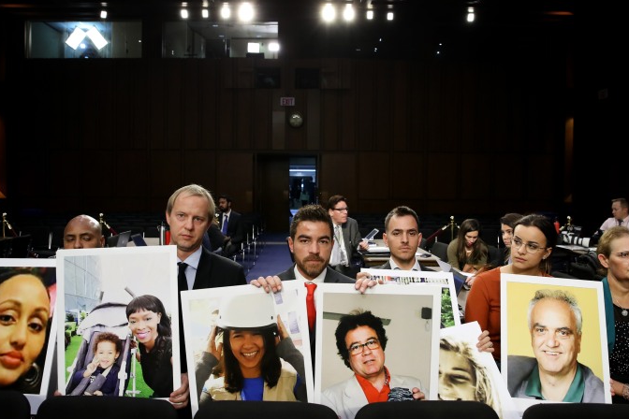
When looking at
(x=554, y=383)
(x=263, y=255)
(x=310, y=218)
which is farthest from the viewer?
(x=263, y=255)

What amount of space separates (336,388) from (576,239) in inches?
315

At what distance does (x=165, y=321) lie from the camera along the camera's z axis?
6.17 ft

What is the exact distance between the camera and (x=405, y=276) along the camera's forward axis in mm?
2033

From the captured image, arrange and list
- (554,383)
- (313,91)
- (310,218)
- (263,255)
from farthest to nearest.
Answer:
1. (313,91)
2. (263,255)
3. (310,218)
4. (554,383)

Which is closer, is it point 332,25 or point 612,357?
point 612,357

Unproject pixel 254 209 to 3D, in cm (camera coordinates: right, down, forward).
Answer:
(-189, -2, 1579)

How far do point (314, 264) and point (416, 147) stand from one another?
46.4 ft

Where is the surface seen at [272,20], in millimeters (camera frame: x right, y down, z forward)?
(-1311, -5969, 15828)

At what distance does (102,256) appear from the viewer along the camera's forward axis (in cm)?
192

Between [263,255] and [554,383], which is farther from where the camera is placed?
[263,255]

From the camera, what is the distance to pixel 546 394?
1.84 metres

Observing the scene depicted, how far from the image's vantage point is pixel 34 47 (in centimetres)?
1568

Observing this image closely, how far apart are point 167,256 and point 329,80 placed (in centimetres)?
1416

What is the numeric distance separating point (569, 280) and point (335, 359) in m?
0.96

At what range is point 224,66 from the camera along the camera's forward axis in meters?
15.5

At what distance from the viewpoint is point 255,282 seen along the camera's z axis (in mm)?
1881

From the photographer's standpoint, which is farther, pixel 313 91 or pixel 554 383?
pixel 313 91

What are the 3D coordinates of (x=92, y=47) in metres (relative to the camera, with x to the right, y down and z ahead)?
(-6.99, -5.11, 15.82)

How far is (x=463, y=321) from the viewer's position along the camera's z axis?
9.25ft

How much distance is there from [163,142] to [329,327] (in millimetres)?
14902

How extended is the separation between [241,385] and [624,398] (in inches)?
63.1

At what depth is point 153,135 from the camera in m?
15.7
